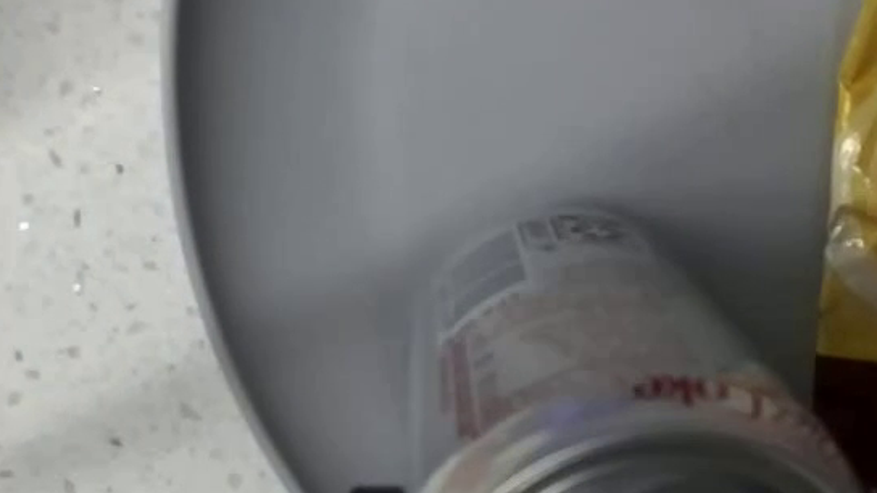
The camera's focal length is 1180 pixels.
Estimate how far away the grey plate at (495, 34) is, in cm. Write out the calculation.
True size: about 11.7 cm
Edge pixels: (178, 192), (826, 192)
Size in pixels = 826 - 178 = 648 px
Depth = focal length * true size / size in pixels = 1180 * 11.7 / 648 = 21.3 cm
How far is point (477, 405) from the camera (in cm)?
15.2
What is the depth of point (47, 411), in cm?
23.4
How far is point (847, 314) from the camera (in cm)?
21.3
